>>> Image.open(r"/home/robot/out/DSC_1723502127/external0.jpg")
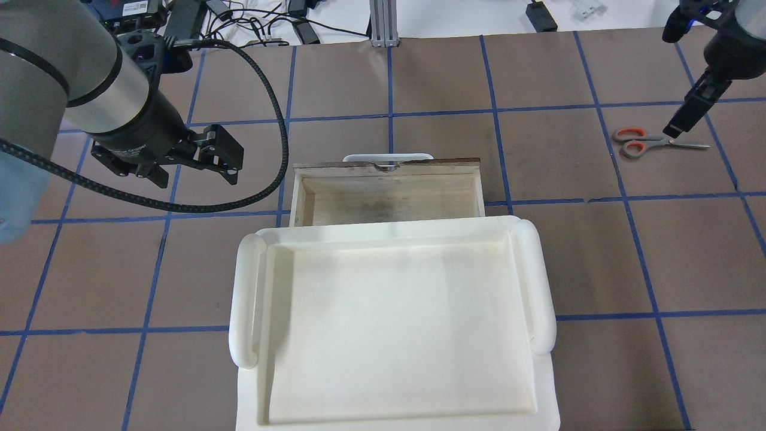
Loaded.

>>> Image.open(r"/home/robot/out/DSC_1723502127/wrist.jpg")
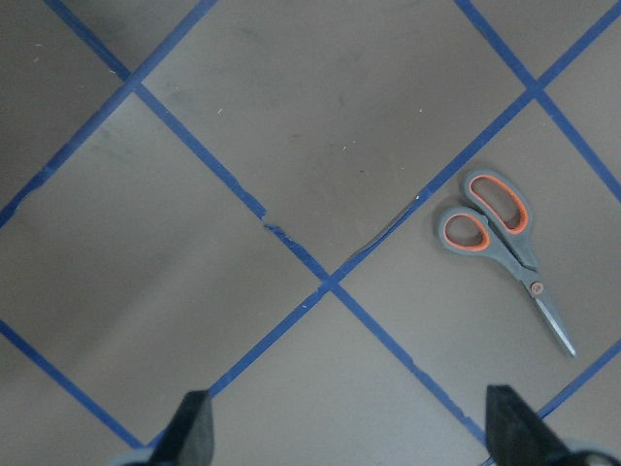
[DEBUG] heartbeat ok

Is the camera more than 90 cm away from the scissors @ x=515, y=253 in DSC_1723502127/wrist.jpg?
no

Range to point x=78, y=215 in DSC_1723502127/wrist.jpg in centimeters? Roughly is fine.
about 39 cm

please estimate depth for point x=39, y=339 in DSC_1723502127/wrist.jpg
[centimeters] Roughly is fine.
about 40 cm

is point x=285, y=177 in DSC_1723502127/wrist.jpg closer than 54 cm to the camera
yes

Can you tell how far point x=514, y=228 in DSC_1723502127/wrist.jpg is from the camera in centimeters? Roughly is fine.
about 40 cm

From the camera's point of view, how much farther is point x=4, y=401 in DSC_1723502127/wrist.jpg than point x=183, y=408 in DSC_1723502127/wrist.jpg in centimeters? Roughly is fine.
about 28 cm

